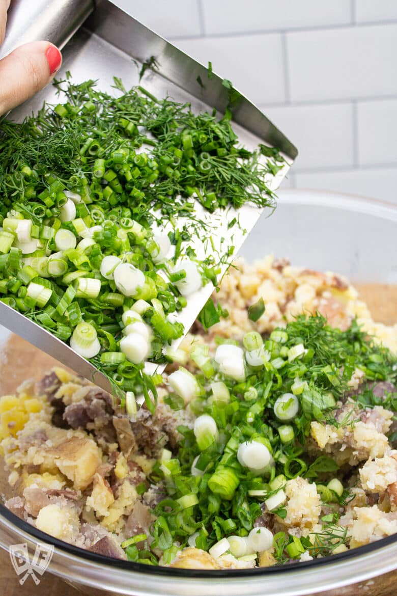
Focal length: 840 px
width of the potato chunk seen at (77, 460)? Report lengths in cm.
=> 2.8 cm
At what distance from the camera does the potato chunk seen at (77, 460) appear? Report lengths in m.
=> 0.494 m
